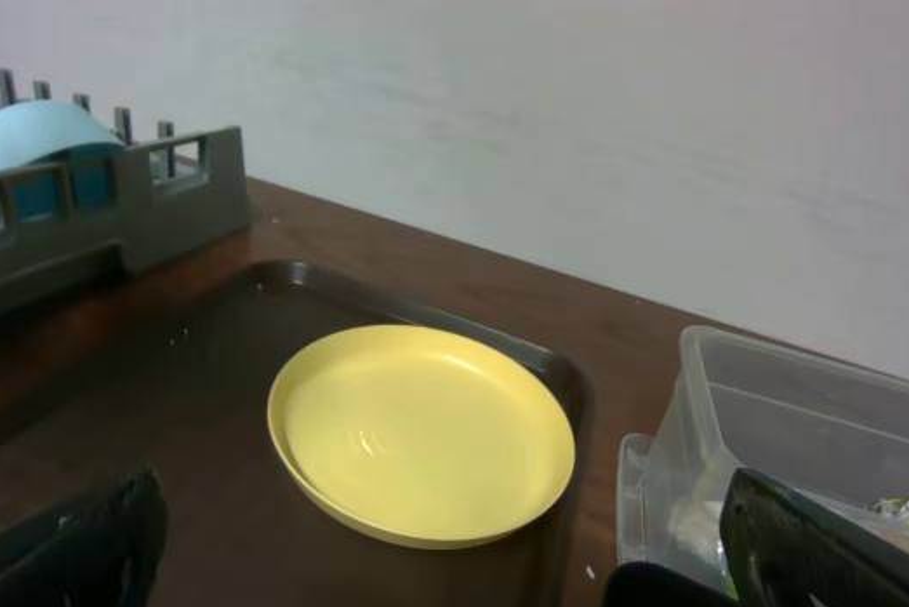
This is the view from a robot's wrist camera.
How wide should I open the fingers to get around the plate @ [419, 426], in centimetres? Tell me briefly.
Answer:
18.0 cm wide.
